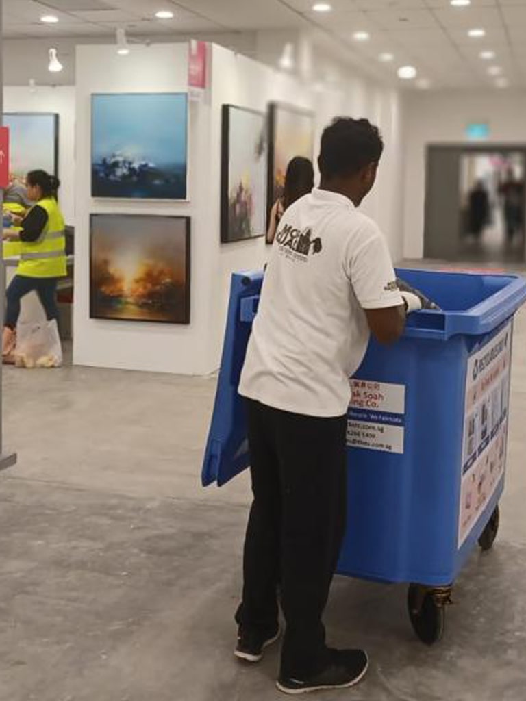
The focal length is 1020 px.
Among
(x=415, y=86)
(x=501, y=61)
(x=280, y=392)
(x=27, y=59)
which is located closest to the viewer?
(x=280, y=392)

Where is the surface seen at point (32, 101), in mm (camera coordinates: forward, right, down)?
(10984, -2486, -2686)

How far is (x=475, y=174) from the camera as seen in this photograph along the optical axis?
29453mm

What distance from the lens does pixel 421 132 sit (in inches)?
703

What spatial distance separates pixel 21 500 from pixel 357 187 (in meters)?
2.38

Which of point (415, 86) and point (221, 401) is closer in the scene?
point (221, 401)

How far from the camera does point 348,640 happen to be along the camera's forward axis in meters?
3.11

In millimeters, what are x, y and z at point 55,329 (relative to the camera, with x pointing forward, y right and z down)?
(7586, -1549, -156)

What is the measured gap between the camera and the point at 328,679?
2789 millimetres

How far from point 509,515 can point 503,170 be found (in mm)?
27602

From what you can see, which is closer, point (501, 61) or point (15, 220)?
point (15, 220)

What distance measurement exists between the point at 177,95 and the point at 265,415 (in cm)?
482

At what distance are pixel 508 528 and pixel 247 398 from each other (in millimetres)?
1782

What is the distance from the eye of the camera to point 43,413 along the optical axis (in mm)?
6012

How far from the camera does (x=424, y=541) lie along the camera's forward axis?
2.97 meters

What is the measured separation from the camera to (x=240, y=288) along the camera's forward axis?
10.2ft

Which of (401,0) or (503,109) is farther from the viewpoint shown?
(503,109)

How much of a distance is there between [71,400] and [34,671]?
142 inches

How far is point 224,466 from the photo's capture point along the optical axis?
3188 mm

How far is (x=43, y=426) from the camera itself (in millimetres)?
5695

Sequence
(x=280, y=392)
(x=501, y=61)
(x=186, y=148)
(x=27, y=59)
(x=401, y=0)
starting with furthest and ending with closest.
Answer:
(x=501, y=61) → (x=27, y=59) → (x=401, y=0) → (x=186, y=148) → (x=280, y=392)

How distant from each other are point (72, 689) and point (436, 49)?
10.9m

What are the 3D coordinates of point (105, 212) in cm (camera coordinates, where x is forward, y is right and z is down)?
(736, -114, -100)
